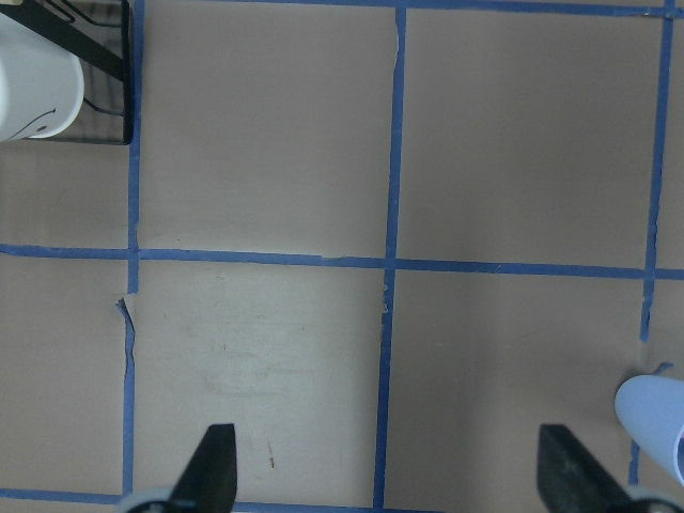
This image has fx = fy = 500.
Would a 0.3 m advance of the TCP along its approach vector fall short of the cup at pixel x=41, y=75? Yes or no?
no
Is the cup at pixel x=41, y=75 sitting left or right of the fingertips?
left
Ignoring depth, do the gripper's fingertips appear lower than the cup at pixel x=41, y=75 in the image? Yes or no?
yes
